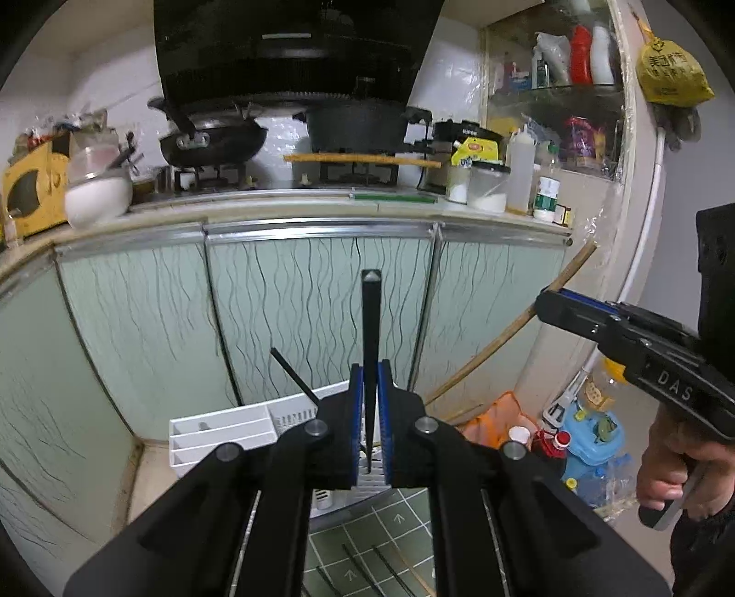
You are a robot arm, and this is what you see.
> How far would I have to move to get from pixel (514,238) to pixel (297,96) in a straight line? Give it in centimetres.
Around 83.0cm.
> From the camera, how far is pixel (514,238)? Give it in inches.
Around 22.8in.
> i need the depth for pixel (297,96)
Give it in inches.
Around 29.9in.
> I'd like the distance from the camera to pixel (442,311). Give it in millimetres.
Around 621mm.
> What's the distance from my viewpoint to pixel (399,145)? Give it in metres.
Around 0.674m.
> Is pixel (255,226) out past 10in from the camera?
Yes.
